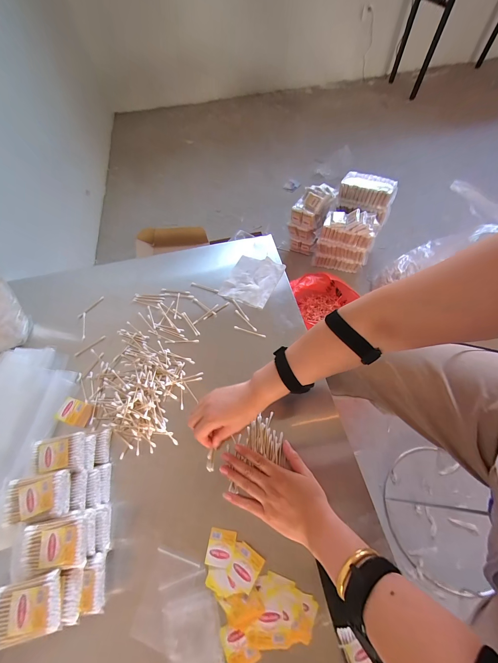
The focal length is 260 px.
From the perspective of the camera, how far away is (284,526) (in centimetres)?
37.2

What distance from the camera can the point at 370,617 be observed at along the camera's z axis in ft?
0.849

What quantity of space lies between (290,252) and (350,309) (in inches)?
39.08

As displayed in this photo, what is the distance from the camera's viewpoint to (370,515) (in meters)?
0.393

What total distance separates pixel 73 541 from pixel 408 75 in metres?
2.398

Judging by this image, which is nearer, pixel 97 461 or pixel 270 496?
pixel 270 496

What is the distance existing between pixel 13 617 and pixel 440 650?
1.429 ft

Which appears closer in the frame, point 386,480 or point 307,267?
point 386,480

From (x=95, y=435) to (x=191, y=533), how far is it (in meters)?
0.223

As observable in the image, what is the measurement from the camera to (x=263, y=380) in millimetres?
408

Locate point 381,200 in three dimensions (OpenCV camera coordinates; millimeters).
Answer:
(506, -503, 987)

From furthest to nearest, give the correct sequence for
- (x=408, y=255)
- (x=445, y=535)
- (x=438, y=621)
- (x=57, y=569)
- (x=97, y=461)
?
(x=408, y=255) → (x=445, y=535) → (x=97, y=461) → (x=57, y=569) → (x=438, y=621)

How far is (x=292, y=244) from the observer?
48.71 inches

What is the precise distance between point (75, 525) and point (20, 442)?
22.2 cm

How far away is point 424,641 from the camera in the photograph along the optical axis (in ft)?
0.740

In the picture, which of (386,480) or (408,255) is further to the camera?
(408,255)

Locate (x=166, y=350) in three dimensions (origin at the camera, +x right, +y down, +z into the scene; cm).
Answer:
(-17.1, 4.0, 53.5)

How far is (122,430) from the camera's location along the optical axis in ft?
1.507

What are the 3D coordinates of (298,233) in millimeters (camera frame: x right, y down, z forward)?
(224, -448, 1178)

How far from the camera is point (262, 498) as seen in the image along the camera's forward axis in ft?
1.273

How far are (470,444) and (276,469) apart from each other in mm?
302

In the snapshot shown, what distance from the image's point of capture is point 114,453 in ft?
1.478

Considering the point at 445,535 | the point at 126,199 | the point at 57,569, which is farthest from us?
the point at 126,199
